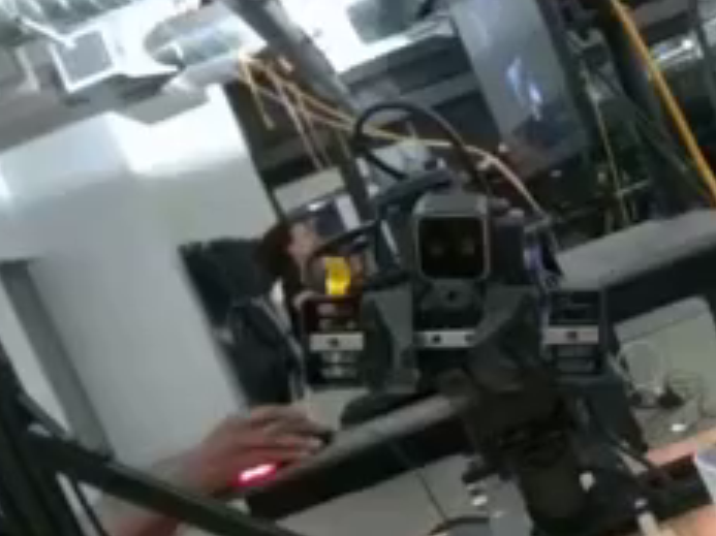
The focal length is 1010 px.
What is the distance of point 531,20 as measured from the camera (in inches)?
45.73

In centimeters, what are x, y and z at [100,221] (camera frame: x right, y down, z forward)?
(-116.3, -19.8, 503.8)

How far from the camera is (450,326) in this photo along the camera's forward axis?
60.5cm

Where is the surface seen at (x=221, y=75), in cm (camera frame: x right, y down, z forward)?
(-62.6, -91.7, 523.3)

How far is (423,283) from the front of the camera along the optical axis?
618 mm

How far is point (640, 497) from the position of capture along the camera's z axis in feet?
2.363

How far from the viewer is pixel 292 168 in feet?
17.001

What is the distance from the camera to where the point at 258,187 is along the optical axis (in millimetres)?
5174

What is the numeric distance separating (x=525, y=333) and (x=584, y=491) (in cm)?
20.3

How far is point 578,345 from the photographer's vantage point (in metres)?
0.595

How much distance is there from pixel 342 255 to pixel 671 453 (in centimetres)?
34.8

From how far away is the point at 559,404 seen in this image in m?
0.726

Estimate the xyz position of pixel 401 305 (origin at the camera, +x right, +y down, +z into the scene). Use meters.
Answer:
(0.027, 0.022, 0.601)

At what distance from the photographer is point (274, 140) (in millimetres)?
5194
